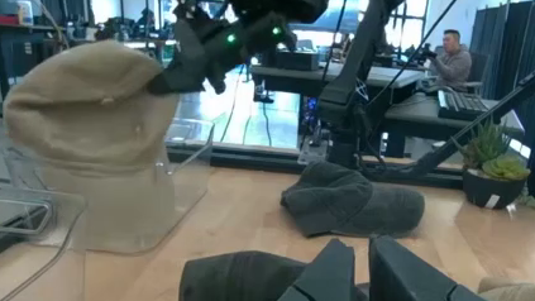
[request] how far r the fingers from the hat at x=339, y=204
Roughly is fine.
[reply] 43cm
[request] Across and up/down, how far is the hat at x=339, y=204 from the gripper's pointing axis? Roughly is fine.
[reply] 1cm right; 17cm down
